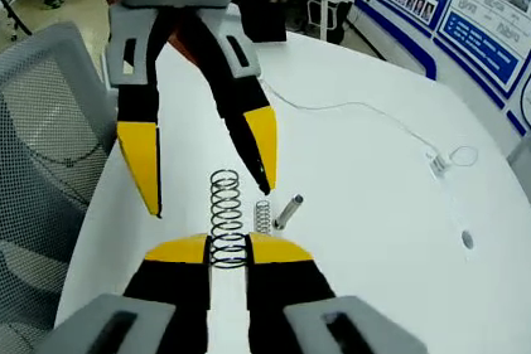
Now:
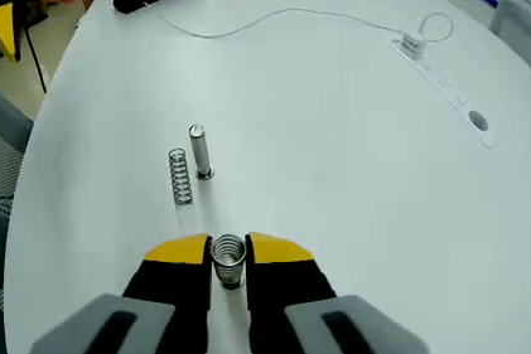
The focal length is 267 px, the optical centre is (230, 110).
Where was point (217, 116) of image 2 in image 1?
[293, 182]
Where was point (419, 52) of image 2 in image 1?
[443, 171]
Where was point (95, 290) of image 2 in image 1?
hidden
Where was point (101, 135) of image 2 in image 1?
[197, 165]
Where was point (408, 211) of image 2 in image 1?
[399, 289]
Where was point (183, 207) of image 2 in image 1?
hidden
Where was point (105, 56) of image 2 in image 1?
[200, 85]
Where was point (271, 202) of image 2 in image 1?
[320, 259]
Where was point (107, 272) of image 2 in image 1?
hidden
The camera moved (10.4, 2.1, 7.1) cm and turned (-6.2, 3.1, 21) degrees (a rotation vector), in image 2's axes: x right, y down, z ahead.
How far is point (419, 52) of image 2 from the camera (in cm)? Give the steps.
Match in image 1: (443, 171)
Lens distortion: too large to triangulate
Estimated depth ≈ 35.4 cm
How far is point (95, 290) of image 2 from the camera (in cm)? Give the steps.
Match in image 1: hidden, so can't triangulate
Estimated depth ≈ 15.0 cm
